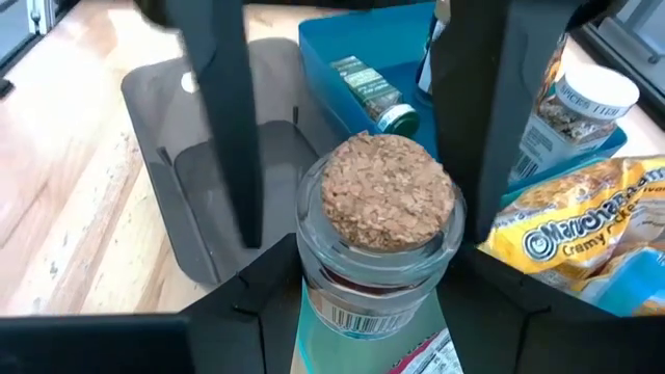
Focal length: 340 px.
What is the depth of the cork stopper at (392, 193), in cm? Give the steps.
Actual size ≈ 2.6 cm
Endpoints: (323, 189), (454, 198)
Apparent size = √((454 - 323)² + (198 - 189)²) = 131 px
Distance from the camera = focal length × actual size / apparent size = 340 × 2.6 / 131 = 6.7 cm
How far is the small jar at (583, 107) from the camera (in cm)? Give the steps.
Actual size ≈ 5.5 cm
Endpoints: (562, 135), (612, 71)
Apparent size = √((612 - 562)² + (135 - 71)²) = 81 px
Distance from the camera = focal length × actual size / apparent size = 340 × 5.5 / 81 = 23.1 cm
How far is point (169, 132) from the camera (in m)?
0.282
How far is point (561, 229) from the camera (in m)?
0.167
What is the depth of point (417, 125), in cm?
30.9
